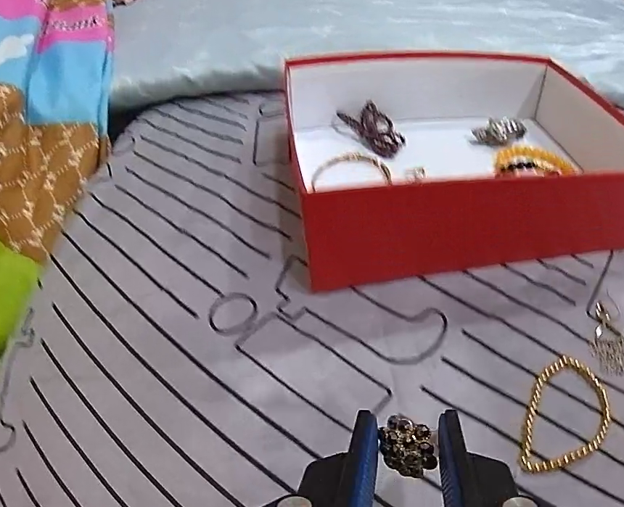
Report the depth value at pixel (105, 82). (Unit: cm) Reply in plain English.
In this image, the depth of pixel (105, 82) is roughly 40.7 cm.
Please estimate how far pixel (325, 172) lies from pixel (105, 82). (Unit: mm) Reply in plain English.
The real-world distance between pixel (325, 172) and pixel (105, 82) is approximately 276 mm.
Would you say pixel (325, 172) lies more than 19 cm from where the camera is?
yes
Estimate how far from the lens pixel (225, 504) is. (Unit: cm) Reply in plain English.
Pixel (225, 504) appears at a camera distance of 16.1 cm.
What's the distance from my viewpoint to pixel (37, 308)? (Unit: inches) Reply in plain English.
From the viewpoint of this photo, pixel (37, 308) is 9.7 in away.
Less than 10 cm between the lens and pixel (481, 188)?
no
